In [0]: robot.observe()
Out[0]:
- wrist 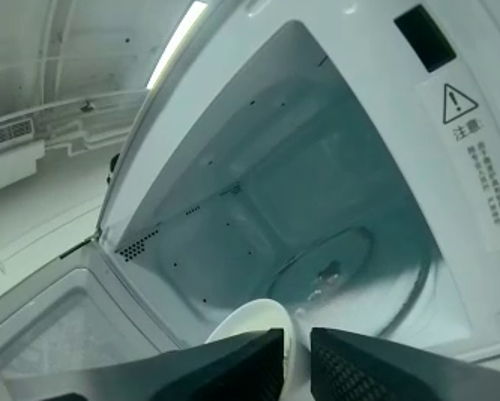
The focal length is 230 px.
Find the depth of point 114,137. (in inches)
116.4 inches.
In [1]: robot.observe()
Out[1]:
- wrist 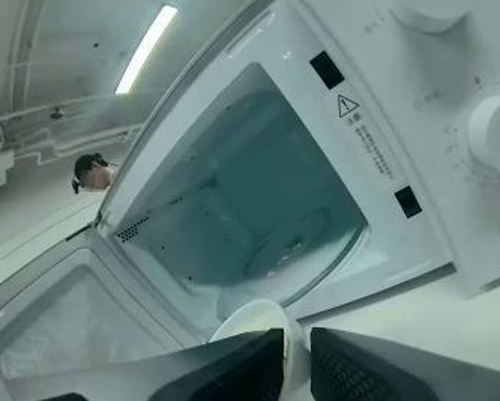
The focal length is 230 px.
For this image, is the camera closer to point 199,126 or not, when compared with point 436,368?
Nope.
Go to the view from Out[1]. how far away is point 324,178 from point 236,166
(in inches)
7.2 inches.
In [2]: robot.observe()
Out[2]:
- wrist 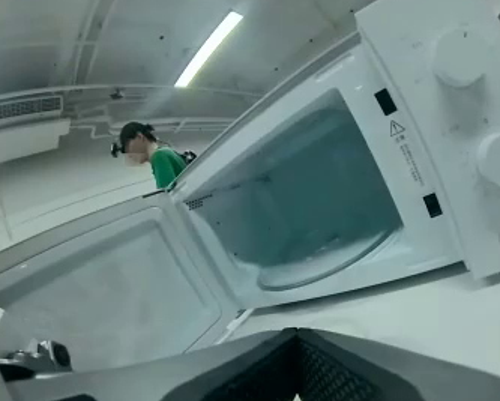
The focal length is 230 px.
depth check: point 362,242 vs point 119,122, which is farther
Point 119,122.
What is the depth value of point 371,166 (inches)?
16.1 inches.
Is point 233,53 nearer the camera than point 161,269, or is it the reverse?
Point 161,269.
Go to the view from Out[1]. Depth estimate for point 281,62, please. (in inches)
5.3 inches.
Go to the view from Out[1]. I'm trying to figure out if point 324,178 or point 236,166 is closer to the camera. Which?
Point 324,178.
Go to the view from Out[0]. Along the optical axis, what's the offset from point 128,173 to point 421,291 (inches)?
-1.7 inches.
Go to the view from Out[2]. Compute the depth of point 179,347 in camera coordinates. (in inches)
10.7 inches.
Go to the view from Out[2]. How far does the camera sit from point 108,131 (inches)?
113.6 inches.
